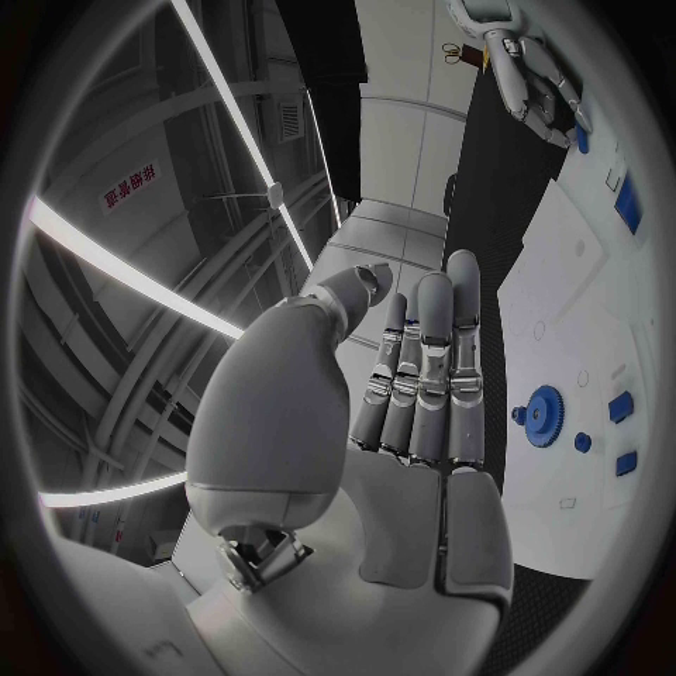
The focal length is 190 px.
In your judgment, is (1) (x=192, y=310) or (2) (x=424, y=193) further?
(2) (x=424, y=193)

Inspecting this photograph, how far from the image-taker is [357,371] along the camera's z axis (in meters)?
1.224

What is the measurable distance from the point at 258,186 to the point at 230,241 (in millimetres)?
1056

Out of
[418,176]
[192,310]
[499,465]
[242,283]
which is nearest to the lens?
[499,465]

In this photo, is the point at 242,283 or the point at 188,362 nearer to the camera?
the point at 188,362

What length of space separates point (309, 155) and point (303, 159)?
17.9 cm

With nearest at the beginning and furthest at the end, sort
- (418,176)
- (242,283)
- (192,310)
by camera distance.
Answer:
(192,310) → (418,176) → (242,283)

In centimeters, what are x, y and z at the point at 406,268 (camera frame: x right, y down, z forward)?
(63.6, -54.5, 175.8)

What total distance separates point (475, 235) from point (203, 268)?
245.3cm

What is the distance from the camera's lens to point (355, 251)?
197.6 cm

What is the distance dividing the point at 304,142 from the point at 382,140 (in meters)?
2.981

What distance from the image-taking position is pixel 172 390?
166.2cm

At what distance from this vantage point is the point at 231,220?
2368mm

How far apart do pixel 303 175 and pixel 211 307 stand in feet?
10.528

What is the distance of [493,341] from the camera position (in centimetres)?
31.4

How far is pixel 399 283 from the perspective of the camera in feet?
5.405

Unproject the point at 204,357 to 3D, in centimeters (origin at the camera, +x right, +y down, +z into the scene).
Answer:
(-177.1, 20.1, 209.6)

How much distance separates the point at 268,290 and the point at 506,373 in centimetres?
325.7

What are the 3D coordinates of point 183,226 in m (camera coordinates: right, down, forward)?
(-1.824, -1.035, 1.615)

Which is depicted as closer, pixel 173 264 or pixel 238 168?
pixel 173 264

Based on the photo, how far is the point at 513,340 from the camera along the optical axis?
244 millimetres

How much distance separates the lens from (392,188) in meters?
1.956

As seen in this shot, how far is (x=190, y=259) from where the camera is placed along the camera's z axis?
1.823 m
